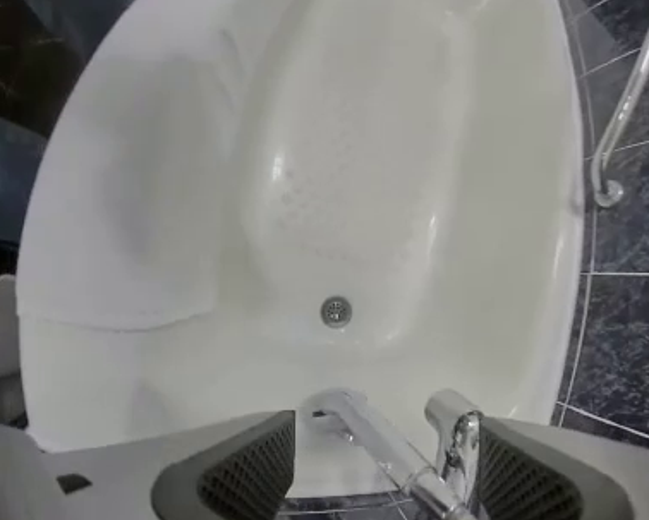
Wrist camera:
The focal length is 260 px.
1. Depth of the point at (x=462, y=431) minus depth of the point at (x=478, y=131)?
-10.0 inches
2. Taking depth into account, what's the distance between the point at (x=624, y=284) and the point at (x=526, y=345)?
7.5 inches
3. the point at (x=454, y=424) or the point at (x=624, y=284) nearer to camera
The point at (x=454, y=424)
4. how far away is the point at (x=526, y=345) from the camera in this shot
12.1 inches
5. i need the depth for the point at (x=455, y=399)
7.4 inches
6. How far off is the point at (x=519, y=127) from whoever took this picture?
14.2 inches
